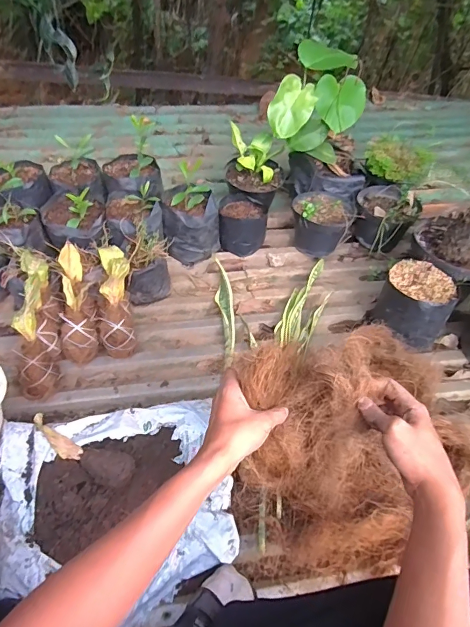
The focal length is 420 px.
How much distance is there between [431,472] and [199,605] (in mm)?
394

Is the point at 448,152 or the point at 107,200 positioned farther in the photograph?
the point at 448,152

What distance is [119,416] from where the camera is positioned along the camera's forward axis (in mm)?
786

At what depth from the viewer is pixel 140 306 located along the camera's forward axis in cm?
102.1

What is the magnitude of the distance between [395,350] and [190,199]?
2.086 feet

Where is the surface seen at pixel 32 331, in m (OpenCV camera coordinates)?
(-0.403, 0.037, 0.815)

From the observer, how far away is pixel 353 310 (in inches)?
41.99

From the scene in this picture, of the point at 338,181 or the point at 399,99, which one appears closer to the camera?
the point at 338,181

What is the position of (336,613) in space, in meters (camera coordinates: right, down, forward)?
(0.114, 0.338, 0.455)

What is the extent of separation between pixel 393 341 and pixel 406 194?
0.465m

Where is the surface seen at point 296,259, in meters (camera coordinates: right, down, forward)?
(0.175, -0.153, 1.197)

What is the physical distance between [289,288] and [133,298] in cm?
40.1

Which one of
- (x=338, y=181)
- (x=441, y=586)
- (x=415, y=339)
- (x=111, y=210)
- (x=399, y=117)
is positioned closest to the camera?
(x=441, y=586)

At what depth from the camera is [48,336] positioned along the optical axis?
88.2 cm

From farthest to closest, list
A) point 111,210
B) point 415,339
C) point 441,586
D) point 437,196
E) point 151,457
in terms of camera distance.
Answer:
point 437,196 > point 111,210 > point 415,339 > point 151,457 > point 441,586

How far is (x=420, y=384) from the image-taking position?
836 millimetres

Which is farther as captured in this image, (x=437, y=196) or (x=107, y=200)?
(x=437, y=196)

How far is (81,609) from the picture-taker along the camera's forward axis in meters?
0.321

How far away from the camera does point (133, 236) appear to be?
1.029 m

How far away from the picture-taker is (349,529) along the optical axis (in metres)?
0.632

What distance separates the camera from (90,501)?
689mm

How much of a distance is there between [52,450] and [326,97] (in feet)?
3.335

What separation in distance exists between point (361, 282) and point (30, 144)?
1219 mm
